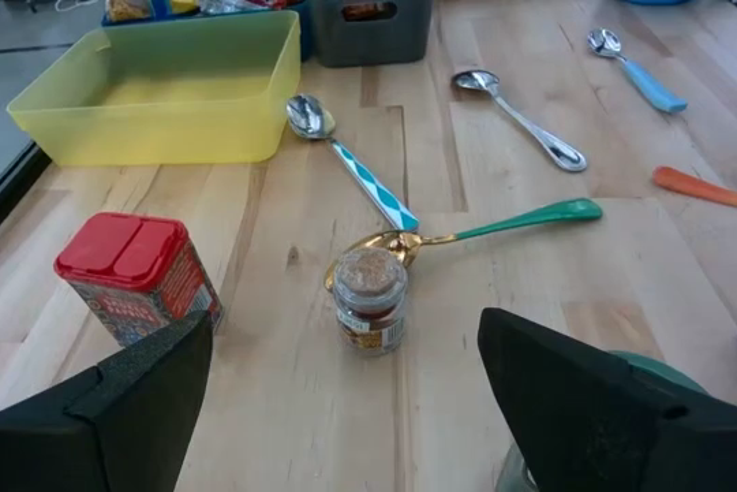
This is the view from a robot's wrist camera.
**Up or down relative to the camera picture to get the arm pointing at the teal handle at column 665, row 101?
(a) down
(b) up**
b

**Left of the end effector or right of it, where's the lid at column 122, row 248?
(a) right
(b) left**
b

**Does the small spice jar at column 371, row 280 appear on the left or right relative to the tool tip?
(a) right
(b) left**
a

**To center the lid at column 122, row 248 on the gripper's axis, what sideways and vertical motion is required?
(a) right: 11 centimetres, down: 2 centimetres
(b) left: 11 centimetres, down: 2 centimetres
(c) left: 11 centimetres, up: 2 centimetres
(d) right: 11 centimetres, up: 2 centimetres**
b

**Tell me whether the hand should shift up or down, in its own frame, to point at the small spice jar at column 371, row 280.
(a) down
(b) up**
a

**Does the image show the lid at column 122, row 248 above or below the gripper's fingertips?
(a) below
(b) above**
b

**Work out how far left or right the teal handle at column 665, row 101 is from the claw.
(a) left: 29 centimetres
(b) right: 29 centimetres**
b

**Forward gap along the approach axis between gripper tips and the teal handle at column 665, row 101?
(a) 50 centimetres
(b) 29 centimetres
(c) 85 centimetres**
b

